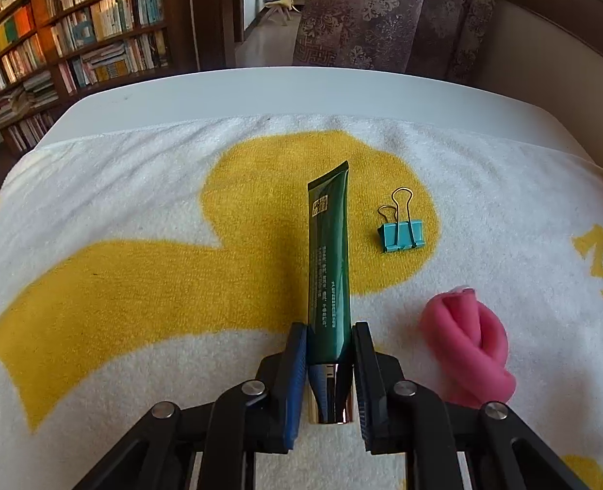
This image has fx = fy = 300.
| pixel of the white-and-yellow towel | column 131, row 213 |
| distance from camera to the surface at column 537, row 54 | 37.5 cm |
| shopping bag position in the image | not in this picture |
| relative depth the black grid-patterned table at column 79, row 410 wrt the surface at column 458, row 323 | not in the image |
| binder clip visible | yes |
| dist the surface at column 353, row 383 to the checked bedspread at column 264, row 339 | can't see any checked bedspread |
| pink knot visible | yes |
